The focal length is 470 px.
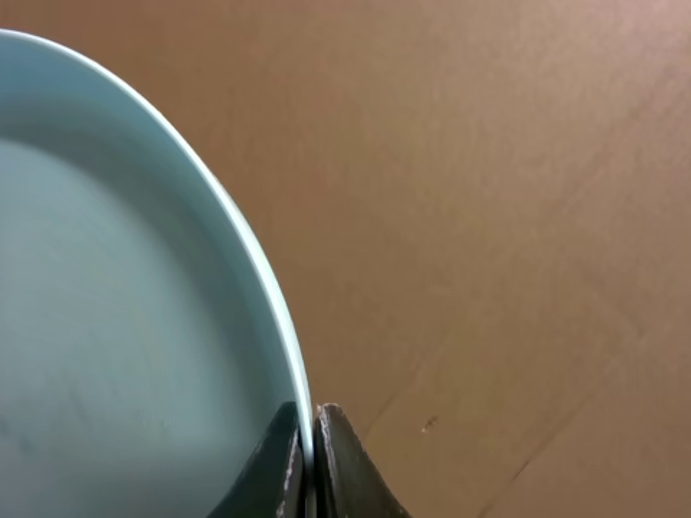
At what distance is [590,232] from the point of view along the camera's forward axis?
1.410ft

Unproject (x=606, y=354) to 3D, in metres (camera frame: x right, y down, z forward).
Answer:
(0.236, 0.087, 0.442)

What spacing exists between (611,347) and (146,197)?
447 mm

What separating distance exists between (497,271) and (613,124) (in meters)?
0.159

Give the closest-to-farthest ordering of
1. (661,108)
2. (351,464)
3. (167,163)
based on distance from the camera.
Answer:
(351,464)
(167,163)
(661,108)

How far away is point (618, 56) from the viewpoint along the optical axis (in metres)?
0.412

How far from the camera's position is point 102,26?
419 millimetres

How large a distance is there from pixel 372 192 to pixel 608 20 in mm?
243

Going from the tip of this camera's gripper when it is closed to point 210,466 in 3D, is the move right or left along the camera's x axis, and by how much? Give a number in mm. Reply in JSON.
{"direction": "left", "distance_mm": 28}

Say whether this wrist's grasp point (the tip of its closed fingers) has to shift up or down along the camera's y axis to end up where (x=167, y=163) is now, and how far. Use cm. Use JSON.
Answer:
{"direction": "up", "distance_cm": 5.8}

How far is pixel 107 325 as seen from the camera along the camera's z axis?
126mm

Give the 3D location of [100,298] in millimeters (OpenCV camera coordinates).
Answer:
(-68, 11, 124)

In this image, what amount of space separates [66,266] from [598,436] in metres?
0.482

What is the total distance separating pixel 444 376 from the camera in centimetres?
44.9

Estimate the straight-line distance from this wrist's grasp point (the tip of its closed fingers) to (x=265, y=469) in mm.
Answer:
30

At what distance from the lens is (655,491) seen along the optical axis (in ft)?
1.501

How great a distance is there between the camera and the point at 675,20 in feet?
1.337

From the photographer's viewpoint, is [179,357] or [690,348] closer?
[179,357]

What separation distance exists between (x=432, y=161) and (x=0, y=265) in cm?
35.9

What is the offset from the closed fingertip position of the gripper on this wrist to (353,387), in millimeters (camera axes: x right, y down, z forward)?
(15, 90, 359)

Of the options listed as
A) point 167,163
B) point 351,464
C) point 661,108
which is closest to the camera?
point 351,464

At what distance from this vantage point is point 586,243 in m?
0.431

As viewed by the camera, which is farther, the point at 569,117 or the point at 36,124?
the point at 569,117

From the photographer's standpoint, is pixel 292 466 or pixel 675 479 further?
pixel 675 479

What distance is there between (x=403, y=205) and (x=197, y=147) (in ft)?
0.652

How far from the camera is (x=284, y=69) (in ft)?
1.375

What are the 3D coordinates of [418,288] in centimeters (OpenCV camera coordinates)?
(6.6, 2.7, 43.9)
